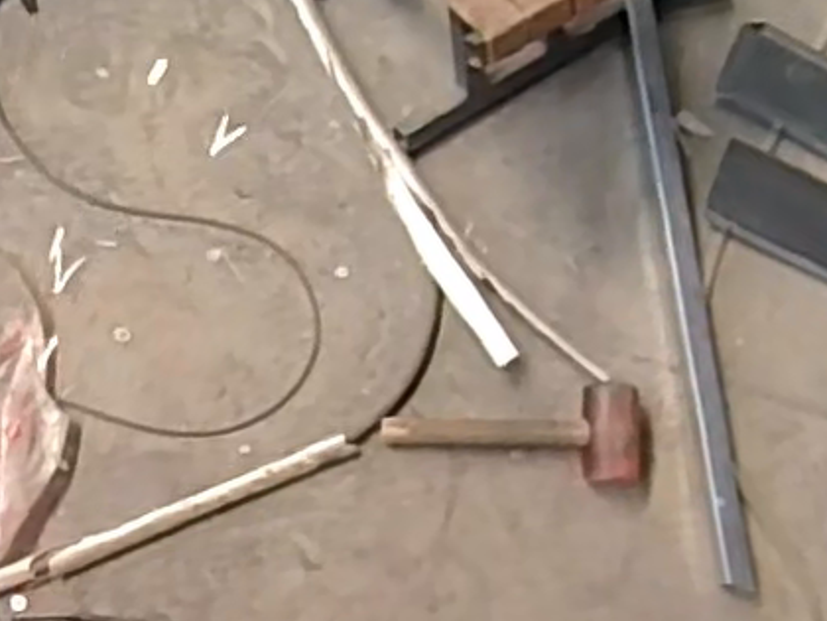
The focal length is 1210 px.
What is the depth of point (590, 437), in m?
1.294
